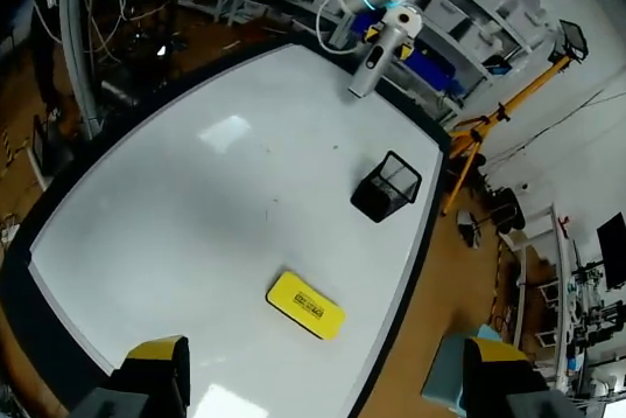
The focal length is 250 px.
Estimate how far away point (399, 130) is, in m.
0.61
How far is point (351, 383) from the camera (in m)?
0.33
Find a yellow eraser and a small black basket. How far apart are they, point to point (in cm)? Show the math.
Yellow eraser: at (290, 294), depth ≈ 32.4 cm
Small black basket: at (375, 203), depth ≈ 45.6 cm
Difference in the image plane ≈ 19.9 cm
Depth difference = 45.6 - 32.4 = 13.2 cm
Distance = √(difference in the image plane² + depth difference²) = √(19.9² + 13.2²) = 23.9 cm
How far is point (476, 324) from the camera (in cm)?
160.0
